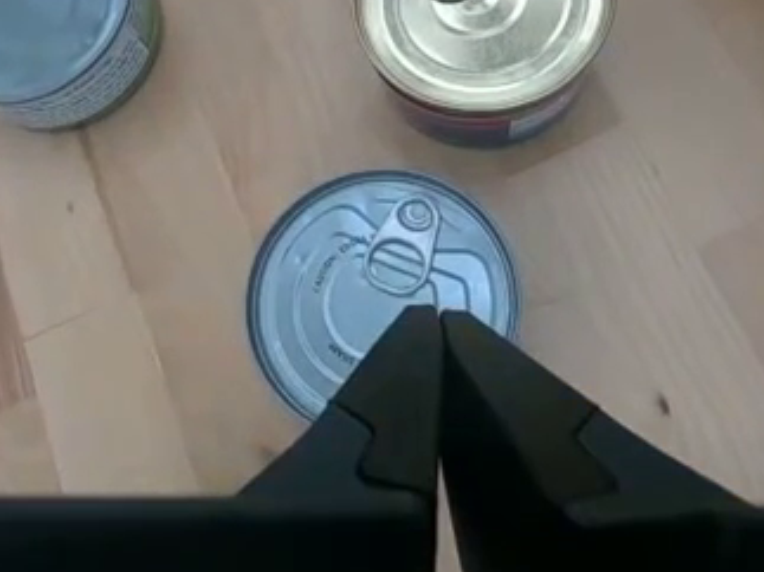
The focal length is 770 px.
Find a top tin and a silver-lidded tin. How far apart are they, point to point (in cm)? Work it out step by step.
Top tin: pixel (488, 1), depth: about 25.3 cm
Silver-lidded tin: pixel (382, 247), depth: about 24.6 cm
Difference in the image plane: about 8.8 cm
Depth difference = 25.3 - 24.6 = 0.7 cm
Straight-line distance = sqrt(difference in the image plane^2 + depth difference^2) = sqrt(8.8^2 + 0.7^2) = 8.8 cm
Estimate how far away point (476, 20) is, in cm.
25.2
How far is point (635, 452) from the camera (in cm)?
6.6
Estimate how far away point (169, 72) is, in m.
0.309
